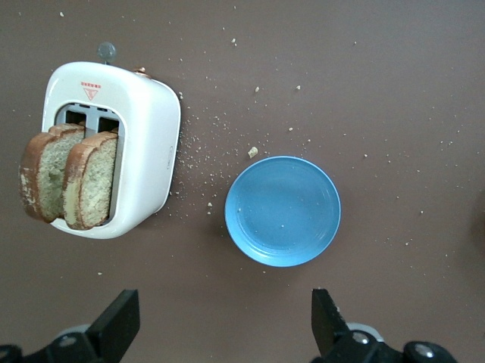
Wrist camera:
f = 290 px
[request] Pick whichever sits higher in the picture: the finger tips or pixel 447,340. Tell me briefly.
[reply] The finger tips are higher in the picture.
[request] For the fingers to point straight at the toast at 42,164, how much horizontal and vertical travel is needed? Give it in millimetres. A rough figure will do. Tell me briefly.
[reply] 199 millimeters to the left and 71 millimeters up should do it.
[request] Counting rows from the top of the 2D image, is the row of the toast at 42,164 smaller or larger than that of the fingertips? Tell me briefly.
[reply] The row number is smaller for the toast at 42,164.
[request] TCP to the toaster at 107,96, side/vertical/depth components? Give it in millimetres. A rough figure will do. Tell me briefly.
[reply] 152 millimeters to the left, 150 millimeters up and 192 millimeters forward to reach the toaster at 107,96.
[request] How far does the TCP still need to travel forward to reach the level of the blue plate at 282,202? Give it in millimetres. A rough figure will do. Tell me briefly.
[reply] Approx. 355 millimeters.
